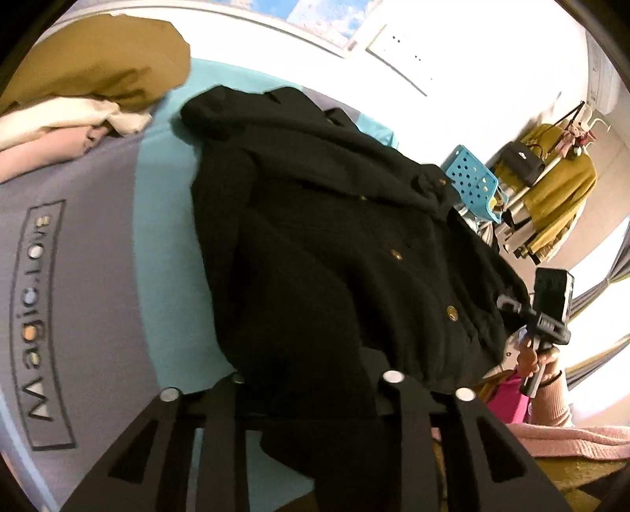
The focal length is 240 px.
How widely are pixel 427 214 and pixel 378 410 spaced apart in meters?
0.301

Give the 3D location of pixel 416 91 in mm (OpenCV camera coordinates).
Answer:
(261, -465, 451)

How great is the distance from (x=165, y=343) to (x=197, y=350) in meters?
0.018

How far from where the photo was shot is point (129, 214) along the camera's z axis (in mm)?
125

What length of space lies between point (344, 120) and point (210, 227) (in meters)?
0.314

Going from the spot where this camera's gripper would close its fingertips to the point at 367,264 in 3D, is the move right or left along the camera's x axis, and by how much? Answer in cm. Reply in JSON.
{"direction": "right", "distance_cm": 4.0}

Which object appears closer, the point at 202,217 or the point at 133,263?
the point at 133,263

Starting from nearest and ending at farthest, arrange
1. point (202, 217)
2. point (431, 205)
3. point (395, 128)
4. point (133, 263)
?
point (133, 263), point (202, 217), point (431, 205), point (395, 128)

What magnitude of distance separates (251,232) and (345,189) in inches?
5.06

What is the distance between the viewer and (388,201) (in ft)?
0.890

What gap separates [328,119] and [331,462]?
0.387m

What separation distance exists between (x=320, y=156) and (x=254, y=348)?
0.193 m

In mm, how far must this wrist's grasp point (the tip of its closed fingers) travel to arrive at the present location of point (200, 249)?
90

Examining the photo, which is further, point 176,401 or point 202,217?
point 202,217

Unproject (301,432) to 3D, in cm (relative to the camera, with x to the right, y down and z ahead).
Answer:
(-0.4, 5.1, 6.5)

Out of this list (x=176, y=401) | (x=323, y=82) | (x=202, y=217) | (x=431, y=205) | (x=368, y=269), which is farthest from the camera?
(x=323, y=82)

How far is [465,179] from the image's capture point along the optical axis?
2.362ft

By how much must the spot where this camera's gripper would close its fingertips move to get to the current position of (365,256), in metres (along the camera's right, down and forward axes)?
(0.040, -0.047, 0.057)

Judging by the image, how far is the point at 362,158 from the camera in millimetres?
249

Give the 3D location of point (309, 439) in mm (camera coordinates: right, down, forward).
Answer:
(-2, 53, 63)

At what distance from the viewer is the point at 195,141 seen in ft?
0.634

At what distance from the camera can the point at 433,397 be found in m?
0.072

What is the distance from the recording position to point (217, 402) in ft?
0.214

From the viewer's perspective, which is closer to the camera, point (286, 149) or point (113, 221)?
point (113, 221)

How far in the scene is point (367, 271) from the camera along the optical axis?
6.97 inches

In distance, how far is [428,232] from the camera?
0.917ft

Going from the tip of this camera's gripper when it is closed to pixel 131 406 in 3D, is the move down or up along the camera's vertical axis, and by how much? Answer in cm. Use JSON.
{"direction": "down", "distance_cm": 3.1}
